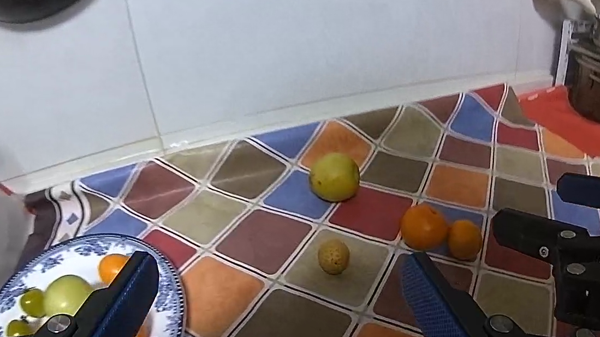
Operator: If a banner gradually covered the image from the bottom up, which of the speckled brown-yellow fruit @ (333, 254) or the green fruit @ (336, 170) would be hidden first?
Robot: the speckled brown-yellow fruit
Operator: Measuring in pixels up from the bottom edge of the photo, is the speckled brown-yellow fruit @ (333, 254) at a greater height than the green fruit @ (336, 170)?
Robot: no
